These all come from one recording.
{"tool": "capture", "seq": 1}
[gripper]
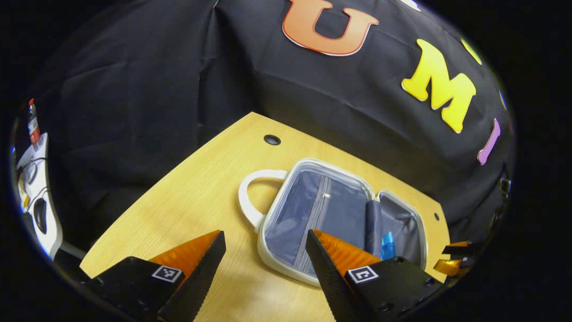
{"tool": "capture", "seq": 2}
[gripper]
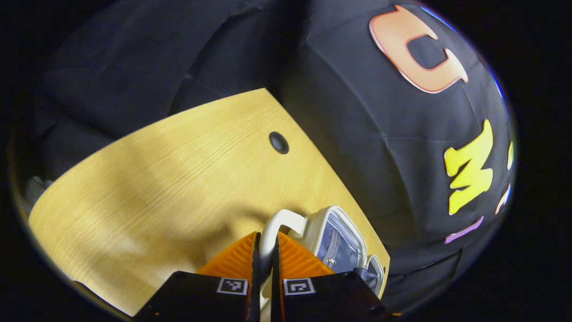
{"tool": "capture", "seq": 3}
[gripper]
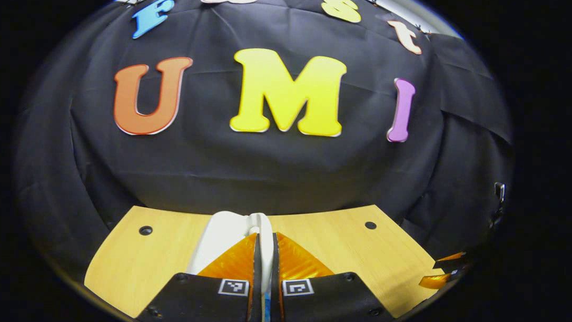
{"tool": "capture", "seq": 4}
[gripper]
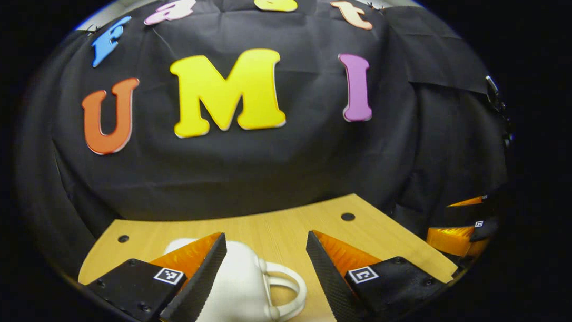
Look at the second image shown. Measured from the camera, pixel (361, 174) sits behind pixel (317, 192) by 10.2 centimetres.
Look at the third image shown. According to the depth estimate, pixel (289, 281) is 6.2 centimetres from the camera.
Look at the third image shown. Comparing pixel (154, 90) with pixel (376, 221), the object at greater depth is pixel (376, 221).
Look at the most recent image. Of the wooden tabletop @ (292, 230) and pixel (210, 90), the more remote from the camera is the wooden tabletop @ (292, 230).
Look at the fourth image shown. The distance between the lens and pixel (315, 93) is 47.7 centimetres.
